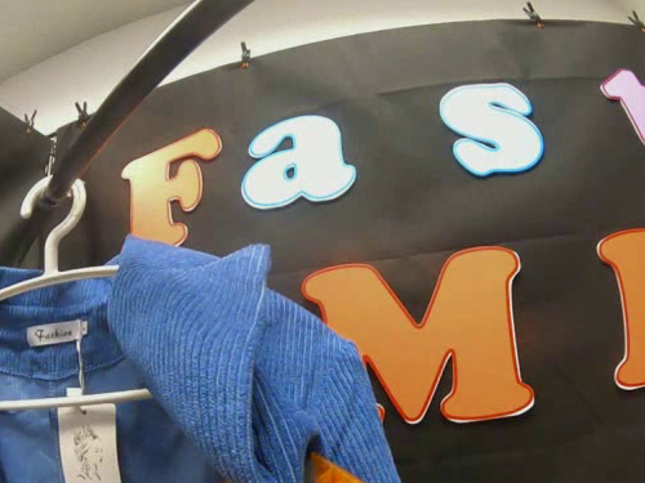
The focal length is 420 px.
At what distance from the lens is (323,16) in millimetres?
1546

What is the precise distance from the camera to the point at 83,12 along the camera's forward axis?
1730mm

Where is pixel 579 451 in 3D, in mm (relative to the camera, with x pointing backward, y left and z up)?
(-488, -428, -361)

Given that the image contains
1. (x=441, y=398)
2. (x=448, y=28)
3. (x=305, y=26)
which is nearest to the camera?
(x=441, y=398)

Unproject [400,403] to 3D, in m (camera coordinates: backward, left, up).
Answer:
(-0.607, -0.131, -0.291)

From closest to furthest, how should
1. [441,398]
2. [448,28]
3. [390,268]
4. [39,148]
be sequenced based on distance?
1. [441,398]
2. [390,268]
3. [448,28]
4. [39,148]

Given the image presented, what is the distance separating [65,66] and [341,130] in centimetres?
194.6

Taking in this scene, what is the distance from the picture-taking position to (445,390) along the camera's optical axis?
597mm

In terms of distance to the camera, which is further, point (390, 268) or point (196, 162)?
point (196, 162)

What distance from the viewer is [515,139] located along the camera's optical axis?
74.2 cm

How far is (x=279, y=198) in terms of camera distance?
832 millimetres

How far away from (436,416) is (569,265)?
1.187 ft

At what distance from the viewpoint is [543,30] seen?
2.784ft

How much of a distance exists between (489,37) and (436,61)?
0.606 ft

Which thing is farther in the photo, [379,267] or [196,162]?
[196,162]

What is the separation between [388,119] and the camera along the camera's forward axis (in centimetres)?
84.4

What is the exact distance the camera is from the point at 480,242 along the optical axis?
68.0cm

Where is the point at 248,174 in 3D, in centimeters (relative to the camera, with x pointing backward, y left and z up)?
(-88.3, 15.9, 16.8)

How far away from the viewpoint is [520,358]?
583 mm

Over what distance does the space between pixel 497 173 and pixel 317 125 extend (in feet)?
1.312

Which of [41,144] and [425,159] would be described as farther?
[41,144]

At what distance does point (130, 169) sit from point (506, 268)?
930mm

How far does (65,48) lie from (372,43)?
83.98 inches
